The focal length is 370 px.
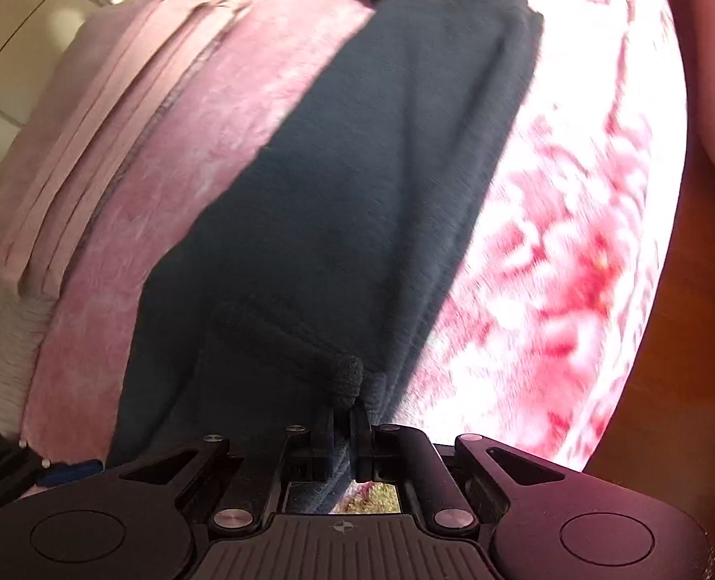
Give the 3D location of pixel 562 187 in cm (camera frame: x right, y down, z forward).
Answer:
(12.5, -6.5, 19.9)

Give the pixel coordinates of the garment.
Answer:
(344, 380)

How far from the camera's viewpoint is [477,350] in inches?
7.36

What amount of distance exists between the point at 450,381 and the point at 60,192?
2.424 ft

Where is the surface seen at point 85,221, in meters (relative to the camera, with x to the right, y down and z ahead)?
(-0.527, -0.149, 0.586)

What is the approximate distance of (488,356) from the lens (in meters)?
0.184

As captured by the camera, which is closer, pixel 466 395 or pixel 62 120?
pixel 466 395

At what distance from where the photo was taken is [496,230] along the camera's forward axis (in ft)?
0.669

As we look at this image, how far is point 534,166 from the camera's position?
21.1cm

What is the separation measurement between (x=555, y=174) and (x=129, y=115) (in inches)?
28.73

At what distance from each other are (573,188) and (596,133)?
0.182 feet

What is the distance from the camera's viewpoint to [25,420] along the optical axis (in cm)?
56.7

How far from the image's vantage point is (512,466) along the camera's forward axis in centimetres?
7.0

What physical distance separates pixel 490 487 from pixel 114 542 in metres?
0.069

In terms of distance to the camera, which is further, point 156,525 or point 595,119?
point 595,119

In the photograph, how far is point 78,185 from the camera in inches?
21.79

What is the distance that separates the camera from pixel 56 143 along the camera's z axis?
48.4 centimetres

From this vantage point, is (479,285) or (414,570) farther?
(479,285)
